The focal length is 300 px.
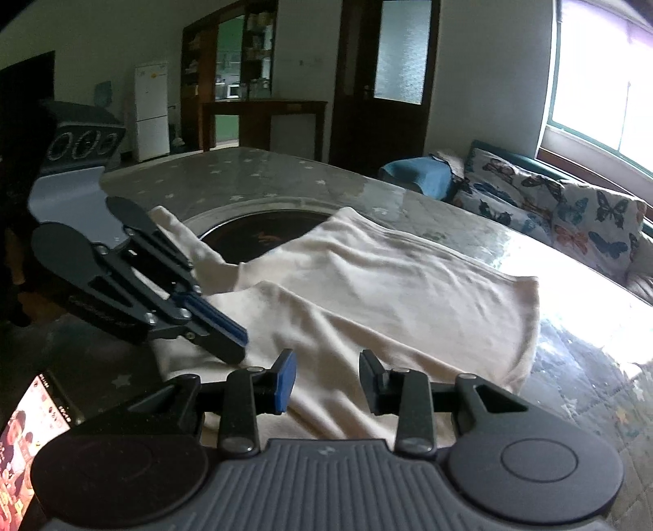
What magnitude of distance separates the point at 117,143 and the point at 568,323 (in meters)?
0.463

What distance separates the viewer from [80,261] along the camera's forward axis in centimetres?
11.7

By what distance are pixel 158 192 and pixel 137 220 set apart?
37.7 cm

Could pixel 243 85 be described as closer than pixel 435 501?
No

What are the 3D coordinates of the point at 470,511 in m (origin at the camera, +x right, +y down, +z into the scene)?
(0.023, 0.036, 0.034)

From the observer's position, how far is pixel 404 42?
193.9 cm

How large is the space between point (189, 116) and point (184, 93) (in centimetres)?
40.1

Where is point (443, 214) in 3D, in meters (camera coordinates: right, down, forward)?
(0.202, -0.121, 0.490)

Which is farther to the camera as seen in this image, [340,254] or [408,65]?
[408,65]

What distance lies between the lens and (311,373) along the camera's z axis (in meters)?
0.193

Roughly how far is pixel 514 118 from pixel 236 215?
6.259ft

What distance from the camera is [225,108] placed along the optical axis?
2.157 m

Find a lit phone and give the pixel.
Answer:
[29, 413]

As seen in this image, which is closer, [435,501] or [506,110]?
[435,501]

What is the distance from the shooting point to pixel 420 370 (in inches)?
7.62

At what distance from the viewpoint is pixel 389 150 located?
2296mm

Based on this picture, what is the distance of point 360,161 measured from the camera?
99.60 inches

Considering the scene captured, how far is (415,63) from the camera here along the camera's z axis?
197.9cm
